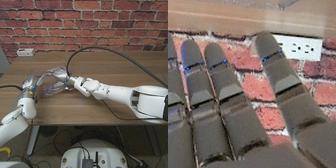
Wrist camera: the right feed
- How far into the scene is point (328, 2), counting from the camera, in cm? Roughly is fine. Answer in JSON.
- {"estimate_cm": 35}
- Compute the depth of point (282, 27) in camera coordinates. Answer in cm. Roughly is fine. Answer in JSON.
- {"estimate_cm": 52}
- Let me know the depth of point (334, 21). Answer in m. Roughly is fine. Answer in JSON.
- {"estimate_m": 0.45}
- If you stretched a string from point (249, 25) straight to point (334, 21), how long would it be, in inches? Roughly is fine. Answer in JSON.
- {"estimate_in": 6}
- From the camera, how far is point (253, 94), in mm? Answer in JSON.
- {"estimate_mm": 677}
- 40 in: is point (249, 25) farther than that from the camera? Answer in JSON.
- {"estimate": false}
